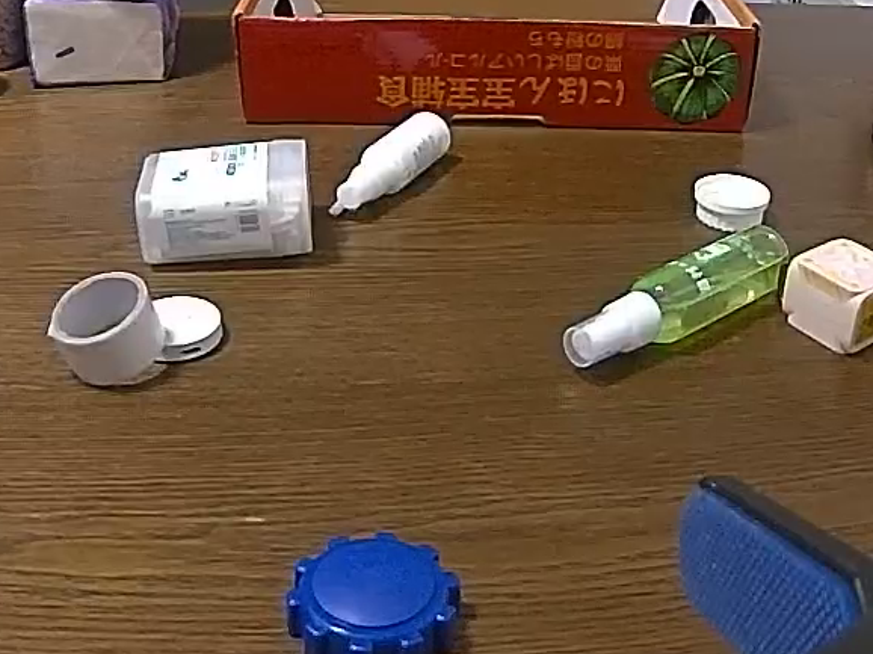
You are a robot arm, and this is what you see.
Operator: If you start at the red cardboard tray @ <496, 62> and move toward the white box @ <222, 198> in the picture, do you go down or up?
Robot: Down
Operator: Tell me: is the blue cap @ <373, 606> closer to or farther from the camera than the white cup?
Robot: Closer
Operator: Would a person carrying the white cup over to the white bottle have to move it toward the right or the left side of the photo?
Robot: Right
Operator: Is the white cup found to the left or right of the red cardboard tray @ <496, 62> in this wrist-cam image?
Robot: Left
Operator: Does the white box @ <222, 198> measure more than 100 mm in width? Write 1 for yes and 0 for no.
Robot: 0
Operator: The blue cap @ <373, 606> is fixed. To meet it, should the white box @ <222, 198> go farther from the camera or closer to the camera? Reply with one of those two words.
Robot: Closer
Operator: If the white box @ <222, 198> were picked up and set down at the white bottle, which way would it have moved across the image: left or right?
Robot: Right
